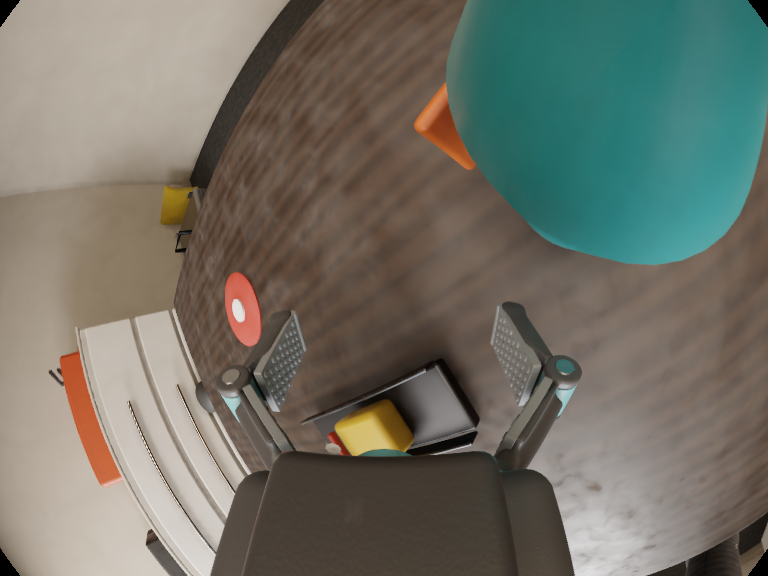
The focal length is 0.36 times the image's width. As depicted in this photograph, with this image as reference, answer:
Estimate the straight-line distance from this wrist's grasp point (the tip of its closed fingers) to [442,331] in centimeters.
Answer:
7.3

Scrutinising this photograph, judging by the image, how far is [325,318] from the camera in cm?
26.1

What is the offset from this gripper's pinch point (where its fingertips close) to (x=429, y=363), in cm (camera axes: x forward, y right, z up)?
(4.8, 2.5, -3.2)

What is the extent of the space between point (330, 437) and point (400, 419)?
0.062 meters

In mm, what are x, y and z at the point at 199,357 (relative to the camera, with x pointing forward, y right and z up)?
(519, -413, -156)

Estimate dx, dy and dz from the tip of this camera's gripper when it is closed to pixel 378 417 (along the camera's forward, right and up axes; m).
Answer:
(0.057, -0.010, -0.077)

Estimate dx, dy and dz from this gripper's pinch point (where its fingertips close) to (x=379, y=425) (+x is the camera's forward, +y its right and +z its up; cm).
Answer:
(5.4, -1.0, -8.2)

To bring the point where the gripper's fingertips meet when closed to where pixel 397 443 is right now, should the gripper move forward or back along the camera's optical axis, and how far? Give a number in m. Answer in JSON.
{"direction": "forward", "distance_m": 0.053}

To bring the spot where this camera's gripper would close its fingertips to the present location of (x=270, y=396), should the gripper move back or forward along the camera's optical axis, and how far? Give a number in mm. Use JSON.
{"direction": "back", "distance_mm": 35}

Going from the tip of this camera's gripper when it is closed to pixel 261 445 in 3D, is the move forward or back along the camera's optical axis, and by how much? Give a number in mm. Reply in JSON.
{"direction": "back", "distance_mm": 62}

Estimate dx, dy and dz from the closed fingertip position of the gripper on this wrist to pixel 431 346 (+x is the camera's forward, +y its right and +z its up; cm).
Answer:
(6.9, 2.9, -2.5)

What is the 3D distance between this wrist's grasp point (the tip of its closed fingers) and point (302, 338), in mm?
48

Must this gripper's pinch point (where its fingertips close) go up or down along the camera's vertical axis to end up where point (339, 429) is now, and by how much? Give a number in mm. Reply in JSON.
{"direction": "down", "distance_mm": 100}

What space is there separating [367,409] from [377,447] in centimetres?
3.2

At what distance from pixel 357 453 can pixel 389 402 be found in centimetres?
5.5

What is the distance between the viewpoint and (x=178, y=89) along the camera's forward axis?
4.786ft

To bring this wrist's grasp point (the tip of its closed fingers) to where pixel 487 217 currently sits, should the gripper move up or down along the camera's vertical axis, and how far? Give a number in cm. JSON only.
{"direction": "up", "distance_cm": 6.4}

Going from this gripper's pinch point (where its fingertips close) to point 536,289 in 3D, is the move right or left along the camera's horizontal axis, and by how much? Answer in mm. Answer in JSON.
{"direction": "right", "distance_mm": 89}

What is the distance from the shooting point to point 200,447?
100.8 centimetres

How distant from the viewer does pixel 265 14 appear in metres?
1.307
